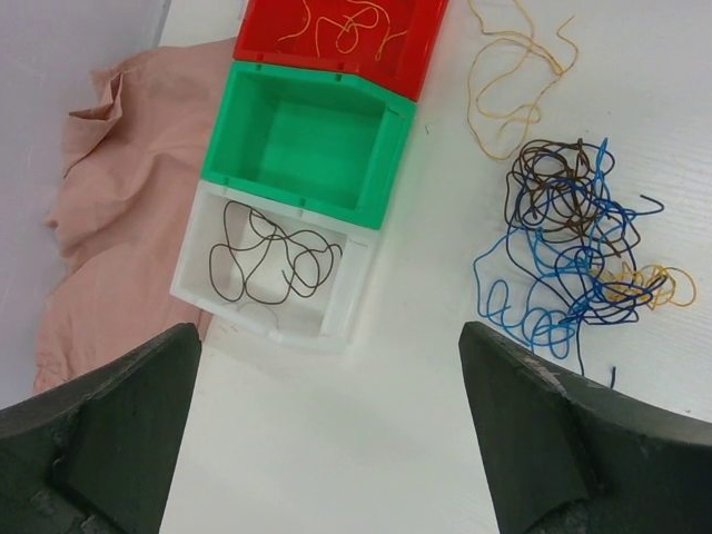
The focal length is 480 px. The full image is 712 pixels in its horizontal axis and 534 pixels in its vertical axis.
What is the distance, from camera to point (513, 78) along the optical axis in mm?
432

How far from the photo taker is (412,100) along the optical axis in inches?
17.19

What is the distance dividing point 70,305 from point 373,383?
40.8 cm

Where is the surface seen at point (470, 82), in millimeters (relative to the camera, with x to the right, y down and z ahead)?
(105, -170, 447)

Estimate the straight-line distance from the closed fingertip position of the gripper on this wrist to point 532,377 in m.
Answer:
0.068

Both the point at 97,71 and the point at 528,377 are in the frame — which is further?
the point at 97,71

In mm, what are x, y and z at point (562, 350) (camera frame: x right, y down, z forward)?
(170, 70, 404)

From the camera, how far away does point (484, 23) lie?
445 millimetres

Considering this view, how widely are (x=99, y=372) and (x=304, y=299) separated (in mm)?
402

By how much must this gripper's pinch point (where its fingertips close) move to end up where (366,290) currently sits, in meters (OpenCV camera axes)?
(0.018, 0.005, 0.328)

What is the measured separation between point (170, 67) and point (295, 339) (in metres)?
0.367

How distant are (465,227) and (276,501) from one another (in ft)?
1.130

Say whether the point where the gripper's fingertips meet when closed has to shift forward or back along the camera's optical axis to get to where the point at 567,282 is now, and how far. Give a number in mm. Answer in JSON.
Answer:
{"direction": "forward", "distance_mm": 255}

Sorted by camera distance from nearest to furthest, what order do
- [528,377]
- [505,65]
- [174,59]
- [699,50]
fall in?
1. [528,377]
2. [699,50]
3. [505,65]
4. [174,59]

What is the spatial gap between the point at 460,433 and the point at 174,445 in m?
0.356

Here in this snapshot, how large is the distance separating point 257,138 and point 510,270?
29.4cm

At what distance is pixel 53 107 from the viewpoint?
1.826 ft

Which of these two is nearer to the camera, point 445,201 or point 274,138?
point 445,201

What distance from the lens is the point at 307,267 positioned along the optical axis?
0.501 meters

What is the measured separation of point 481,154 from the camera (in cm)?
44.0

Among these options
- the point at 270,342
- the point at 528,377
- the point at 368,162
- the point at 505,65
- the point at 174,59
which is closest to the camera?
the point at 528,377

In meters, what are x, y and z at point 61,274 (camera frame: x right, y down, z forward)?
(-0.401, 0.010, 0.634)

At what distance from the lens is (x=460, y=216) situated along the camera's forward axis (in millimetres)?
444

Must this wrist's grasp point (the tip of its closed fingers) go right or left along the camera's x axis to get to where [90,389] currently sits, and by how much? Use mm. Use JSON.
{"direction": "left", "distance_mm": 42}

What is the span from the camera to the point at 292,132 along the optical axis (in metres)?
0.520

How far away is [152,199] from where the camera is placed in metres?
0.571

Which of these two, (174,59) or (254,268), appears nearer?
(254,268)
